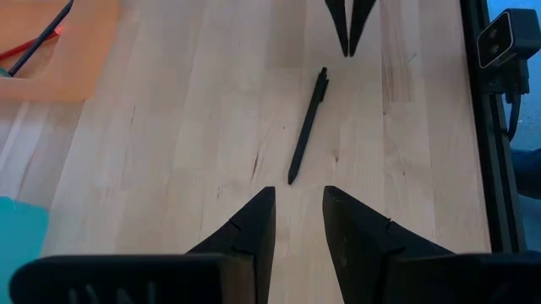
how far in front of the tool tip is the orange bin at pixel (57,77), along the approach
22.5 cm or so.
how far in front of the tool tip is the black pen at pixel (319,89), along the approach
23.1 cm or so.
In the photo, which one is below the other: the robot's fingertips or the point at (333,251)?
In the photo, the point at (333,251) is below the robot's fingertips.
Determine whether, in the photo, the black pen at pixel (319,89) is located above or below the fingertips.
The black pen at pixel (319,89) appears above the fingertips in the photo.
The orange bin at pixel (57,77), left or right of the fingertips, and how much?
I'd say 25.9 cm left.
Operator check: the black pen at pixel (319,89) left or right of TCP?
Hmm, right.
